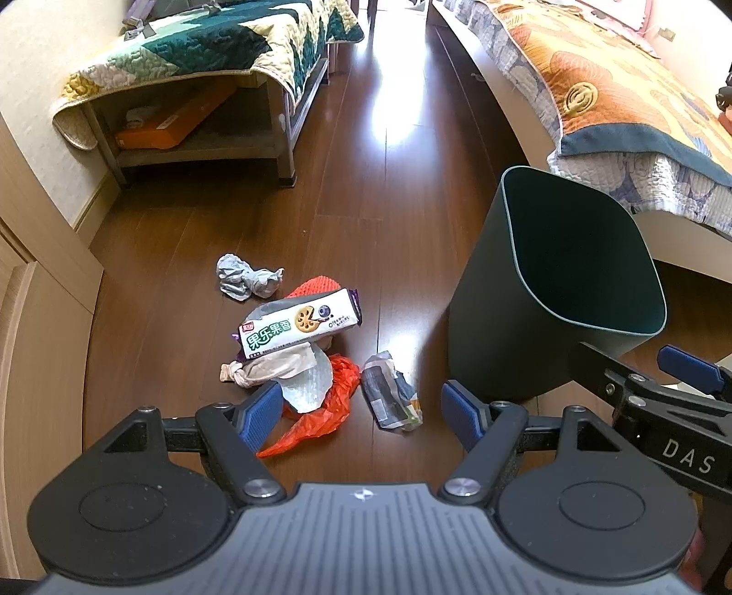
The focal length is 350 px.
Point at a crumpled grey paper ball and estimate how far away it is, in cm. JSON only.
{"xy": [244, 282], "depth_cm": 53.6}
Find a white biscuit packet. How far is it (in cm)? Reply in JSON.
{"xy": [300, 327], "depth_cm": 44.4}
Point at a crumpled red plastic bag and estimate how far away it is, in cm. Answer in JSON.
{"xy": [327, 402], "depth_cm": 42.6}
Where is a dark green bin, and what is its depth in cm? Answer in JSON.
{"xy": [498, 321], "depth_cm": 32.6}
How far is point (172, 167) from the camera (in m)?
0.71
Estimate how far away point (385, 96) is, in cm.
91.9
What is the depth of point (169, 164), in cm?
71.1
